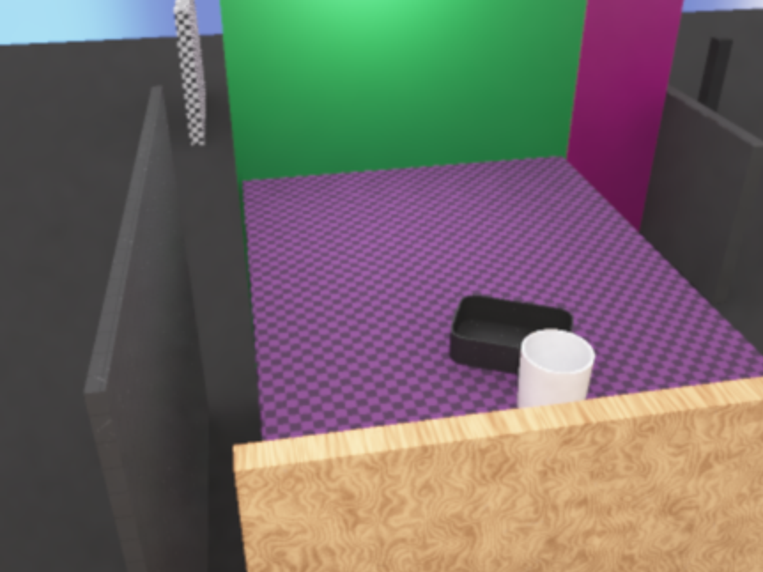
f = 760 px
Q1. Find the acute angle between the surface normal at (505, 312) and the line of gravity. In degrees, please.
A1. 90°

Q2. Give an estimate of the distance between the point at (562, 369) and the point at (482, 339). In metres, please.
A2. 0.15 m

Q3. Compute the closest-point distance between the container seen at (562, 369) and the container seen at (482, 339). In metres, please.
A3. 0.01 m

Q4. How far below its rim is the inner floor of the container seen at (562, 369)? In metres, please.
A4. 0.09 m

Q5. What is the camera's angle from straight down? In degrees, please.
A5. 57°

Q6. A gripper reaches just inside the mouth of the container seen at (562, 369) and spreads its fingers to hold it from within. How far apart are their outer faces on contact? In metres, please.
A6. 0.09 m

